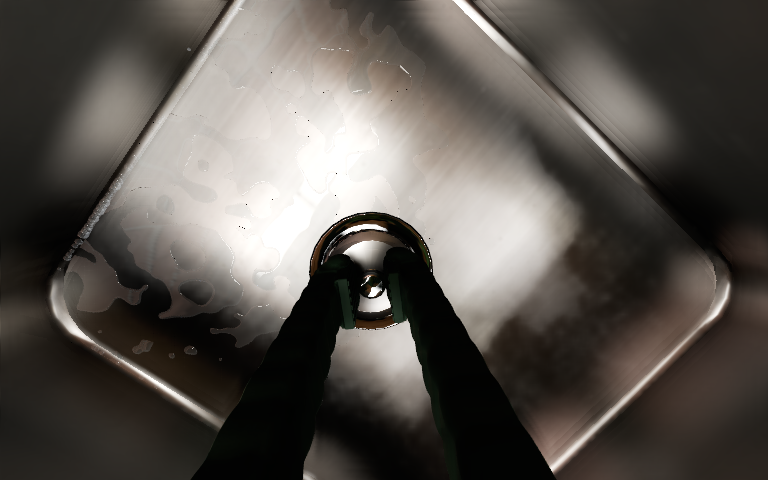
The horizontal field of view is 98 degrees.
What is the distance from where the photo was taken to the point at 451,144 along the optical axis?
231 mm

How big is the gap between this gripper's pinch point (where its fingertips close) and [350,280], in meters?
0.03

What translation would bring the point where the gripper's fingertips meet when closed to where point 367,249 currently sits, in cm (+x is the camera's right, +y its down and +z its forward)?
(-0.3, -2.2, 0.5)

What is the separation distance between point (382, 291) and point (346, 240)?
0.146ft

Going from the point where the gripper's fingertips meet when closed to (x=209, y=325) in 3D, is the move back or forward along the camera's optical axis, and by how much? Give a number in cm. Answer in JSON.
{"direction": "forward", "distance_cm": 2.1}

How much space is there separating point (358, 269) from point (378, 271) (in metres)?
0.02

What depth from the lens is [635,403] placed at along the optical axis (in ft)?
0.90

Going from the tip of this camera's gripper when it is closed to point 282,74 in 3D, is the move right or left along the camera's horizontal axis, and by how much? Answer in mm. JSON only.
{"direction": "left", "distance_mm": 57}

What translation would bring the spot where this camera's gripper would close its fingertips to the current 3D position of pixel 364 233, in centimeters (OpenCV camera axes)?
(-0.5, -3.3, 0.5)

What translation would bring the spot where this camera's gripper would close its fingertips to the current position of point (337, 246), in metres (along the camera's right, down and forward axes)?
(-0.024, -0.024, 0.007)

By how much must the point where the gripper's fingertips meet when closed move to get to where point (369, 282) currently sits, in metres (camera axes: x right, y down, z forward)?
(-0.001, 0.000, -0.010)

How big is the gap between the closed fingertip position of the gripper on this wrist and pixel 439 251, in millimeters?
56

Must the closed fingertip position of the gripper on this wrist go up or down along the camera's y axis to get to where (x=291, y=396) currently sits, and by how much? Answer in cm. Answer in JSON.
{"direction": "down", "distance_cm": 2.0}

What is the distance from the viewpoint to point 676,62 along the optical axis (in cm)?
15.0

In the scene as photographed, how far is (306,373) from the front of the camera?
11.8 centimetres

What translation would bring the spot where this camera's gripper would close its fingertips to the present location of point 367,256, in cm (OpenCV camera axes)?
(-0.3, -1.7, 0.6)

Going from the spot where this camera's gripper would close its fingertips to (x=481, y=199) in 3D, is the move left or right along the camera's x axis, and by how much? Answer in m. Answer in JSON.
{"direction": "right", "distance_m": 0.079}

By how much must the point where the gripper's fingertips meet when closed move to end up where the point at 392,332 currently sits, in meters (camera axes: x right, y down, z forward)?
(0.015, 0.043, 0.028)

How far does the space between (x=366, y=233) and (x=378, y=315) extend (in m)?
0.06

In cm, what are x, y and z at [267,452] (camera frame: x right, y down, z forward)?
(-2.9, 5.3, 8.3)
